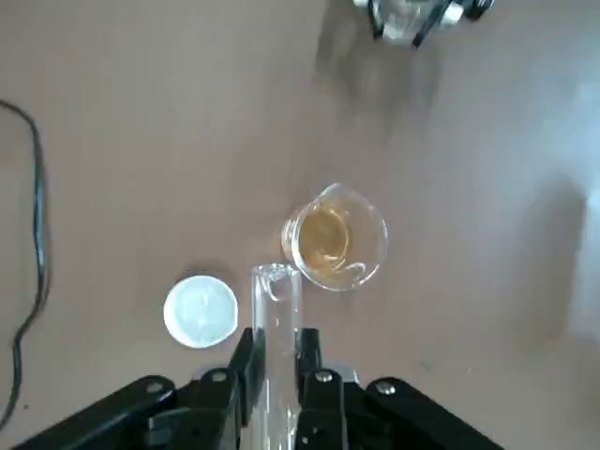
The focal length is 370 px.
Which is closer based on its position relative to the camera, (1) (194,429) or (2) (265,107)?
(1) (194,429)

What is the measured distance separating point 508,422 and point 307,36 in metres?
0.50

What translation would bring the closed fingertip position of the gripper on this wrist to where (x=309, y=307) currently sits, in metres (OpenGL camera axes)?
(0.017, -0.031, -0.225)

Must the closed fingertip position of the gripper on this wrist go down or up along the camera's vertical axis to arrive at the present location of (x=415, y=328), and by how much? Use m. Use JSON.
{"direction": "down", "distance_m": 0.060}

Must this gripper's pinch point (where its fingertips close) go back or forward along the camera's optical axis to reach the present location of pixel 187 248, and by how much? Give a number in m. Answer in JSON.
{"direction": "forward", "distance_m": 0.201}

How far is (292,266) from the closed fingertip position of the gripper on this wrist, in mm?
204

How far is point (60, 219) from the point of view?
1.097 ft

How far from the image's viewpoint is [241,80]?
0.37 m

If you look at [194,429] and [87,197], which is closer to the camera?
[194,429]

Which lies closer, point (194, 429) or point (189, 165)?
point (194, 429)

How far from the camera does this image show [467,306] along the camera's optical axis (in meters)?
0.42

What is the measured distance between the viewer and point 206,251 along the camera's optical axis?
360 mm

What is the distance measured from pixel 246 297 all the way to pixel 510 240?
1.042 feet

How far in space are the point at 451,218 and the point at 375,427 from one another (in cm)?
35.9

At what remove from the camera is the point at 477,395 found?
42.3 centimetres

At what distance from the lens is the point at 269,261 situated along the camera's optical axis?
0.37m

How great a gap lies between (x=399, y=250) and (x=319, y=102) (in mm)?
183

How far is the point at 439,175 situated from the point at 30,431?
48.0cm

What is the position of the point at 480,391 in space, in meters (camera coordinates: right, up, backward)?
(0.210, -0.190, -0.424)

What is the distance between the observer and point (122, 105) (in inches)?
13.59

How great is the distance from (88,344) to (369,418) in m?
0.33

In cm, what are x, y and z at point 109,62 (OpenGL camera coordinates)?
(-18.3, 16.0, -34.3)

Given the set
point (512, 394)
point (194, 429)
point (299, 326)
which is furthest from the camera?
point (512, 394)

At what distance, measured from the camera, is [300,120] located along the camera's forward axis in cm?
38.0

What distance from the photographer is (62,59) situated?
13.18 inches

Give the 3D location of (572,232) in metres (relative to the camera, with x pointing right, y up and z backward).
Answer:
(0.338, -0.002, -0.450)

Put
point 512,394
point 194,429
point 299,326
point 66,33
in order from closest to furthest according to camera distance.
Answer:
1. point 194,429
2. point 299,326
3. point 66,33
4. point 512,394
